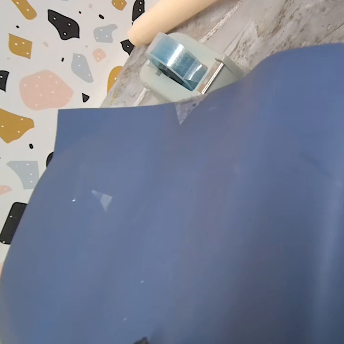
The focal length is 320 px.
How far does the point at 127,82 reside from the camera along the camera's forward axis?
471 mm

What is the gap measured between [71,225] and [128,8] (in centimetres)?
46.5

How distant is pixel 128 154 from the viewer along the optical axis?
0.579ft

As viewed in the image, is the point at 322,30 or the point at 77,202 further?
the point at 322,30

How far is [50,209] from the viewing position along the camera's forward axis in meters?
0.208

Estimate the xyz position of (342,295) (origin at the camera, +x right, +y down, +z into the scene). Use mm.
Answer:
(39, 27, 66)

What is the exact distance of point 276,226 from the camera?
0.082 meters

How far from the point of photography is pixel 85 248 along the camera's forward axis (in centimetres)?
16.6

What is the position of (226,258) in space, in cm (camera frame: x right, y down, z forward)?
(1.6, 2.4, 9.2)

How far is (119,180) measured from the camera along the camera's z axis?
0.172 metres

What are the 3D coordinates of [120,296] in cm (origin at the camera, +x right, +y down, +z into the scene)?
(-1.8, 4.5, 13.0)

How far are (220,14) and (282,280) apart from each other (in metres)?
0.341

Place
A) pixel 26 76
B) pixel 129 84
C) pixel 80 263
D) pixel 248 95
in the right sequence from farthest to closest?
pixel 26 76 > pixel 129 84 > pixel 80 263 > pixel 248 95

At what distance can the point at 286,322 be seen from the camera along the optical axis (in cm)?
7.1

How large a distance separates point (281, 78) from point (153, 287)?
3.18 inches

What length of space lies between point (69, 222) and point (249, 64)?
185 millimetres

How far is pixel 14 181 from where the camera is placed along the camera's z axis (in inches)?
20.16

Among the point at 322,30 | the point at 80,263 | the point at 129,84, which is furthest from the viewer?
the point at 129,84

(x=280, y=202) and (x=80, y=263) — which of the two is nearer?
(x=280, y=202)

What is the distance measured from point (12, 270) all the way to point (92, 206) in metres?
0.070

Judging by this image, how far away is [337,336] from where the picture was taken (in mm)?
64
